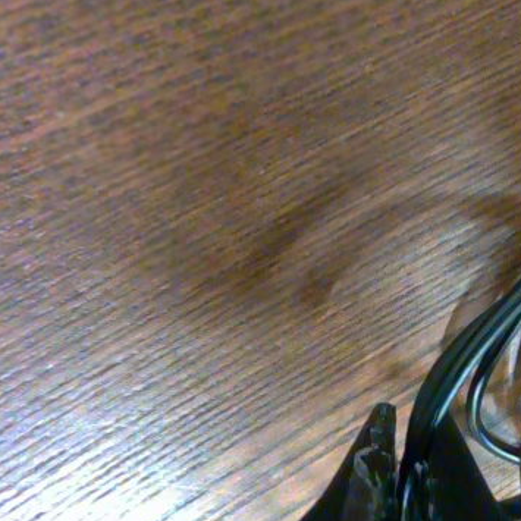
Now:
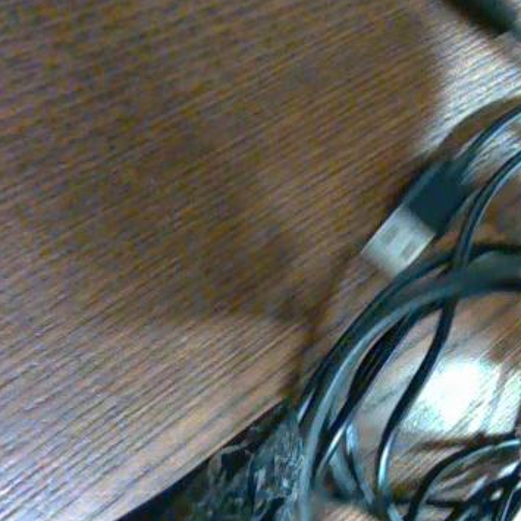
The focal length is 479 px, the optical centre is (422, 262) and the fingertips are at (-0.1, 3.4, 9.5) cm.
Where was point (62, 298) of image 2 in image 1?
[164, 289]
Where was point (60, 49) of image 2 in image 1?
[183, 26]
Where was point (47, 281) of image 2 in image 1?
[152, 270]
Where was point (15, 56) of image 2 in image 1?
[139, 34]
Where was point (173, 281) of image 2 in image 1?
[273, 280]
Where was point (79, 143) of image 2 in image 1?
[193, 128]
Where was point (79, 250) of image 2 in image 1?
[184, 241]
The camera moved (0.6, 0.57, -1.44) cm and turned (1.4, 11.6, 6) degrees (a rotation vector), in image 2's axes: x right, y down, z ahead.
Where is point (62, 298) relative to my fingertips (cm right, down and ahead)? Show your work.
Match in image 1: (164, 289)
Lens distortion: small
Without the rotation = (164, 289) rotated by (-1.4, -11.6, -6) degrees = (27, 342)
Shift in y = 342 - 298 = 44 px
Pixels from centre = 342 - 262 = 80 px
Depth = (focal length * move down - pixels from centre * move ahead) / shift = (479 * 0.57 - 80 * (-1.44)) / 44 = (273.03 - (-115.2)) / 44 = 388.23 / 44 = 8.8 cm
Right of the camera = (x - centre x) * depth / focal length = (62 - 422) * 8.8 / 479 = -6.6 cm
Down from the camera = (y - centre y) * depth / focal length = (298 - 262) * 8.8 / 479 = 0.7 cm
From the fingertips = (right, down, depth) - fingertips = (-6.6, 0.7, 8.8) - (-0.1, 3.4, 9.5) = (-6.5, -2.7, -0.7) cm
Between the fingers? no
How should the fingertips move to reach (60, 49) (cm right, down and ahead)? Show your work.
Match in image 1: (183, 26)
Lens distortion: small
Without the rotation = (183, 26) rotated by (-1.4, -11.6, -6) degrees = (23, 43)
Shift in x = 23 - 60 = -37 px
Pixels from centre = 23 - 422 = -399 px
Depth = (focal length * move right - pixels from centre * move ahead) / shift = (479 * 0.6 - (-399) * (-1.44)) / (-37) = (287.4 - 574.56) / (-37) = -287.16 / (-37) = 7.8 cm
Right of the camera = (x - centre x) * depth / focal length = (60 - 422) * 7.8 / 479 = -5.9 cm
Down from the camera = (y - centre y) * depth / focal length = (49 - 262) * 7.8 / 479 = -3.5 cm
From the fingertips = (right, down, depth) - fingertips = (-5.9, -3.5, 7.8) - (-0.1, 3.4, 9.5) = (-5.8, -6.9, -1.7) cm
Between the fingers? no
